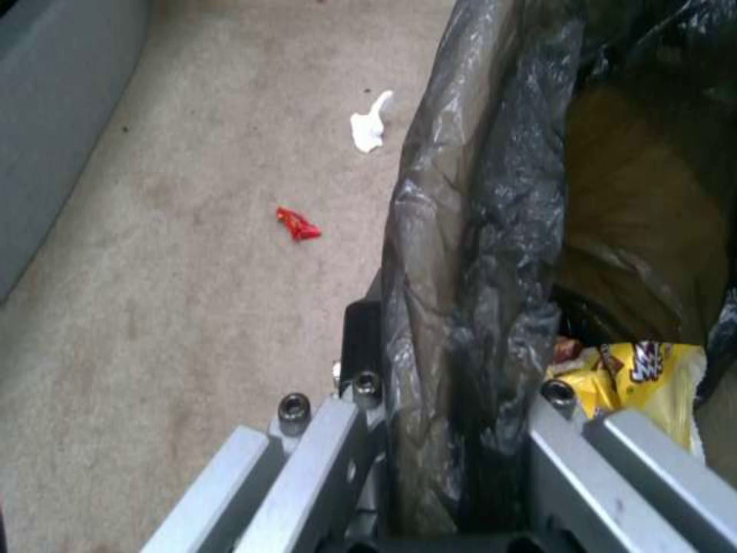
Estimate, in the real 3D scene, the distance from point (301, 135) to the tiny red wrapper near (297, 225). Roughly is fine. Answer in a sentence.
=> That's roughly 0.20 m.
How far is it from point (135, 166) over to point (239, 311)? Roughly is fine. Tell me briefly.
=> About 0.34 m apart.
Is the tiny red wrapper near (297, 225) in excess of 2 m from the lens?
=> No
the depth at point (229, 266)? Roughly is fine. Tell me briefly.
=> Around 0.62 m.
Looking at this photo, what's the depth of point (68, 156)? Roughly is fine. Tell me briefly.
=> Somewhere near 0.64 m.
